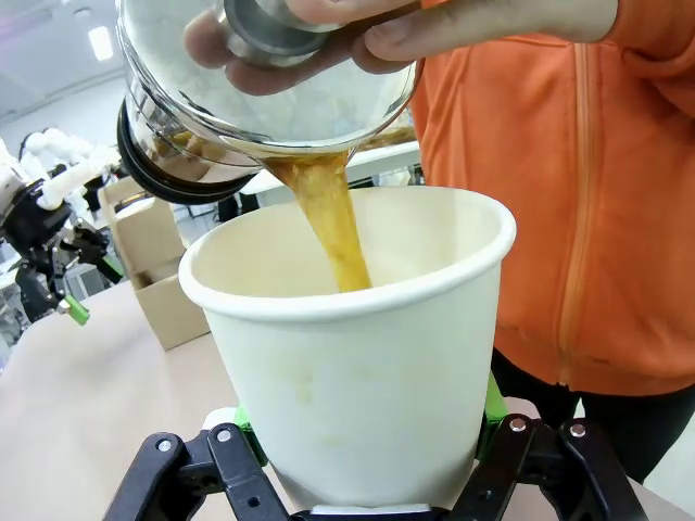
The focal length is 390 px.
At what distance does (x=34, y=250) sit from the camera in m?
0.360

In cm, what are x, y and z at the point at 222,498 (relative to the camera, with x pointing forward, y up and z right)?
(25.3, -17.4, -9.5)

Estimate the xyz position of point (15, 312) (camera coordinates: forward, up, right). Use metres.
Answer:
(1.689, -0.251, -1.910)

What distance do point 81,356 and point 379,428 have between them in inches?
23.65

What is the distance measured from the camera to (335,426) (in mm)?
81

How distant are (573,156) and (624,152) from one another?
0.038m

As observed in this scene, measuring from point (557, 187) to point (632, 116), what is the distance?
7.7 centimetres

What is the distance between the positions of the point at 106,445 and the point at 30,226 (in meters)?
0.261

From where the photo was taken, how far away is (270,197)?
1.594 meters

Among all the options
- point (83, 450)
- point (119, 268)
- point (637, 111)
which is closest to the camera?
point (637, 111)

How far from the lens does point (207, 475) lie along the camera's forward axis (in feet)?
0.317

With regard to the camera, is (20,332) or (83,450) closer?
(83,450)

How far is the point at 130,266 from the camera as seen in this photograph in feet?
1.623

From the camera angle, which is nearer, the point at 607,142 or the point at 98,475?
the point at 607,142

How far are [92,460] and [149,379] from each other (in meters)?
0.135

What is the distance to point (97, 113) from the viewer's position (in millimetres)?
4851

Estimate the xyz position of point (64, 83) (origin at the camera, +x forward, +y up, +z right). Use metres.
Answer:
(4.140, 2.637, -4.026)

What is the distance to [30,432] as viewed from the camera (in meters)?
0.344

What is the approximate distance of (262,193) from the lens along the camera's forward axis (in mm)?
1568

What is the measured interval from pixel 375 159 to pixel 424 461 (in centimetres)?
169.5

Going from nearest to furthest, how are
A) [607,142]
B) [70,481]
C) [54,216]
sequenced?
[607,142] < [70,481] < [54,216]

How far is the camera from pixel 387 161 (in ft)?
5.672

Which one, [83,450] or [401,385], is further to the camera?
[83,450]
